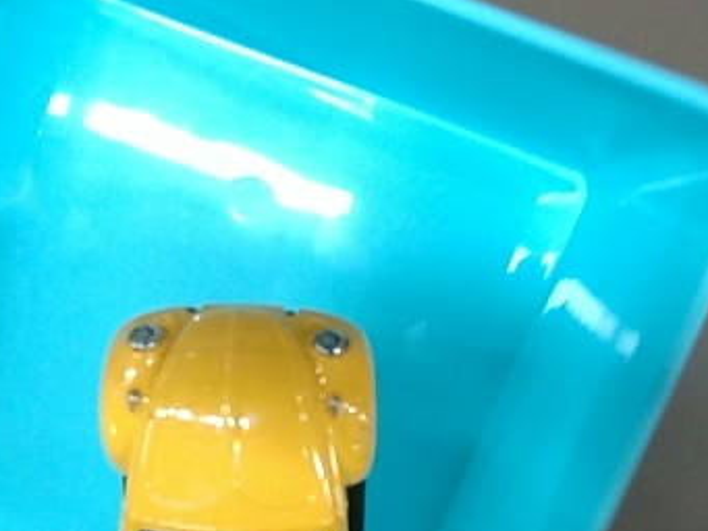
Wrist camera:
For this image, determine the depth of the surface at 642,185.
A) 17.2 centimeters
B) 11.8 centimeters
C) 25.3 centimeters
D) 37.0 centimeters
C
ok so the surface at 322,339 and the surface at 183,77, which one is further away from the camera in this shot
A) the surface at 322,339
B) the surface at 183,77
B
depth check: the surface at 331,324 vs the surface at 366,127, which is farther
A) the surface at 331,324
B) the surface at 366,127
B
What's the depth of the surface at 677,241 in this frame?
A) 120.0 centimeters
B) 22.2 centimeters
C) 68.3 centimeters
D) 38.9 centimeters
B
how far between the surface at 642,185 and the surface at 677,241
A) 3.5 centimeters
B) 10.1 centimeters
C) 2.1 centimeters
D) 6.0 centimeters
A
What distance separates the surface at 661,281 from the camera?
A) 22.3 centimeters
B) 81.1 centimeters
C) 42.6 centimeters
A
